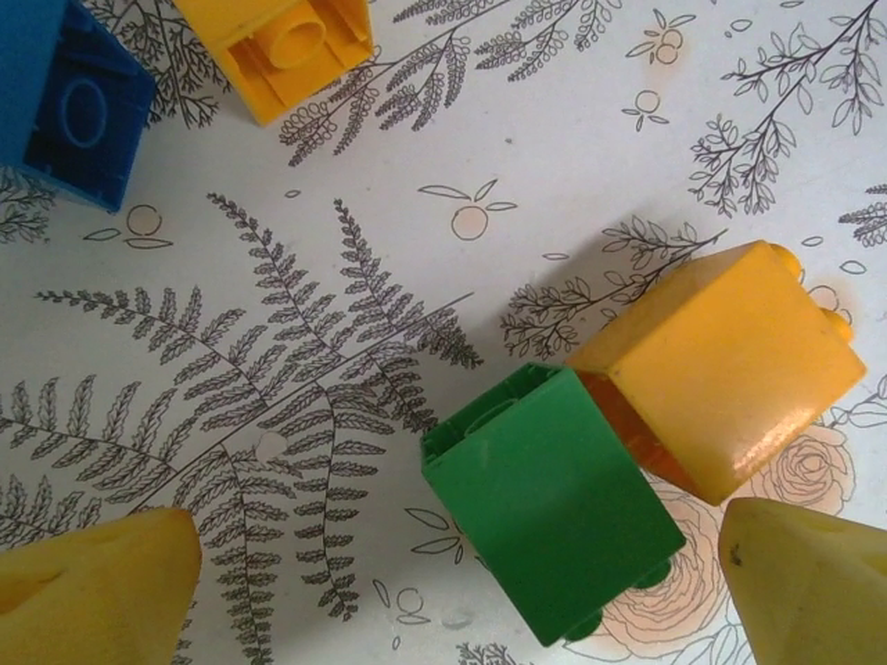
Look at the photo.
Which is closer to the tips of the gripper's fingers, the orange lego at pixel x=279, y=49 or the green lego at pixel x=537, y=481?
a) the orange lego
b) the green lego
b

Would moving the gripper left take it away from the blue lego at pixel x=75, y=100?
a) No
b) Yes
a

In the image, is the blue lego at pixel x=75, y=100 up or down from the green lego at pixel x=537, y=481?
a) up
b) down
a

